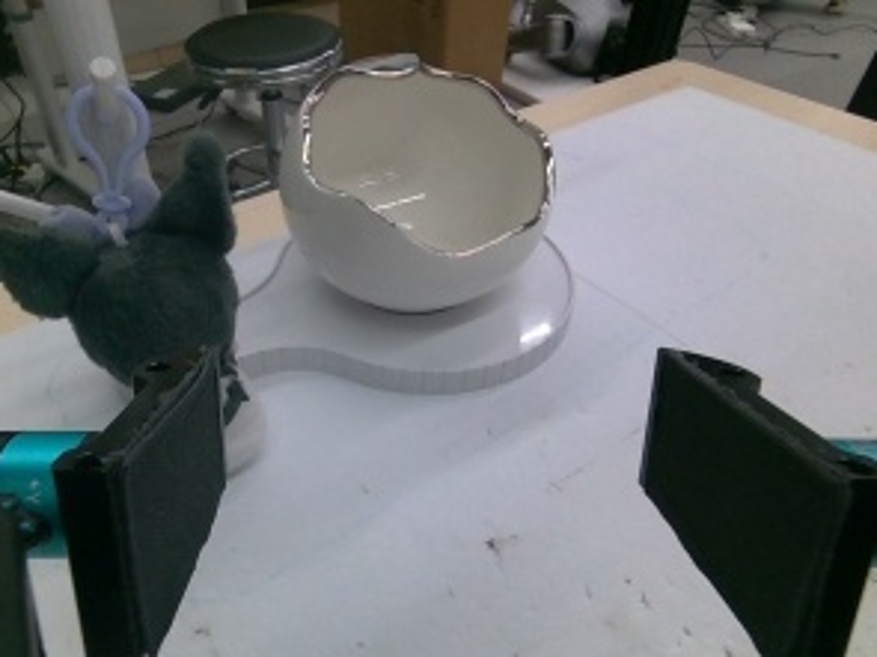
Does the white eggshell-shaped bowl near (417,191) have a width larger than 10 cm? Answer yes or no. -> yes
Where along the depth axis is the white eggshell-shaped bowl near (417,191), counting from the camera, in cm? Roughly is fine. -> It's about 37 cm away.
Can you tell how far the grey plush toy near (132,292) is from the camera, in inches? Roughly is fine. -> Roughly 9 in from the viewpoint.
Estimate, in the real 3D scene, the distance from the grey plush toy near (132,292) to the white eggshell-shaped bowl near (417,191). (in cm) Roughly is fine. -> It's about 19 cm.
